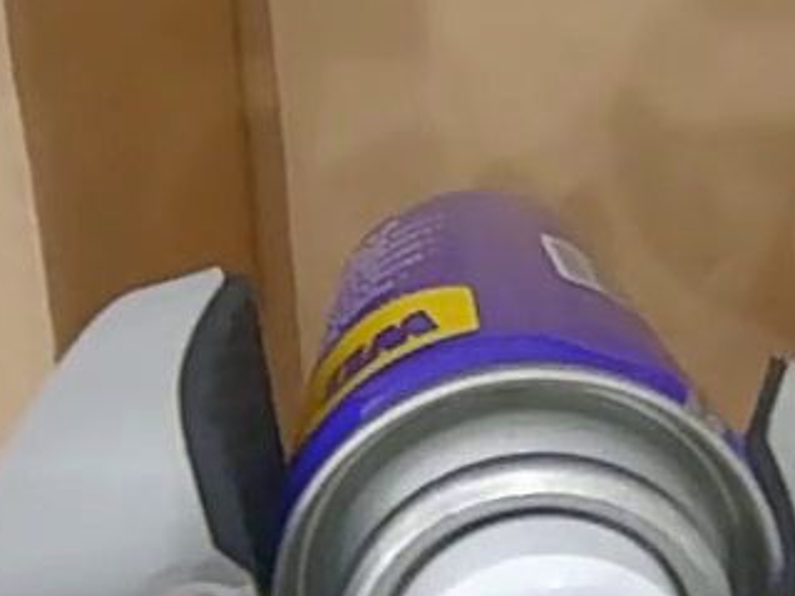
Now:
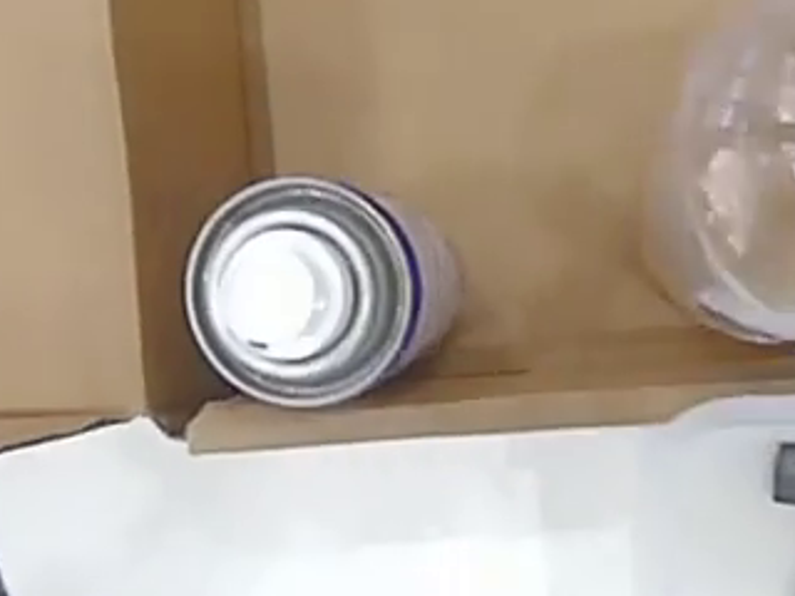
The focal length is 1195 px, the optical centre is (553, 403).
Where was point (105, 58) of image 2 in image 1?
[20, 82]
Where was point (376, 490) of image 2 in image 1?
out of view
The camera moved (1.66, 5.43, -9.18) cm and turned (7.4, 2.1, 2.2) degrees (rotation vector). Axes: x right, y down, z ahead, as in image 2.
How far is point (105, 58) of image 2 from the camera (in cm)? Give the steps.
Same point in image 1: (20, 82)
Lens distortion: small
Without the rotation = (20, 82) rotated by (-7.4, -2.1, -2.2) degrees = (-28, 260)
Shift in y = 260 - 58 = 202 px
Pixels from centre = 260 - 403 = -143 px
Depth = (focal length * move down - pixels from centre * move ahead) / shift = (1195 * 5.43 - (-143) * (-9.18)) / 202 = (6488.85 - 1312.74) / 202 = 5176.11 / 202 = 25.6 cm
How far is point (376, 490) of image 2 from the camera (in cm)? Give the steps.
Same point in image 1: out of view, so can't triangulate
Depth ~ 32.9 cm
